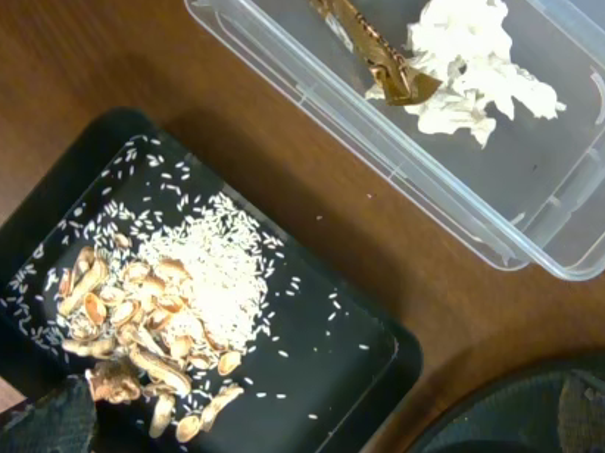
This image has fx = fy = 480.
How far into the scene is the surface at (409, 291), counting from the camera? Roughly is fine. Tell me briefly. Answer: Its depth is about 35 centimetres.
distance camera the surface at (65, 75)
Roughly is fine. Tell me briefly. Answer: That's 36 centimetres.
Where along the depth axis is the surface at (21, 113), counting from the camera? Roughly is fine. Tell me briefly. Answer: 36 centimetres or so.
Judging from the image, how far is the surface at (409, 291) from the surface at (114, 131)? Roughly is fine. Tell me briefly. Answer: Approximately 24 centimetres.
Quick one: depth of the surface at (177, 197)? Roughly is fine. Tell me briefly. Answer: The surface at (177, 197) sits about 35 centimetres away.
Along the viewing direction, how far away is the surface at (399, 197)? Roughly is fine. Tell me briefly. Answer: I'd say 35 centimetres.
Give the depth of the surface at (114, 131) relative to the camera. Roughly is fine. Tell me briefly. Answer: Approximately 34 centimetres.
How far is the surface at (22, 280) from me, looking through this camera? Roughly is fine. Tell me briefly. Answer: That's 35 centimetres.
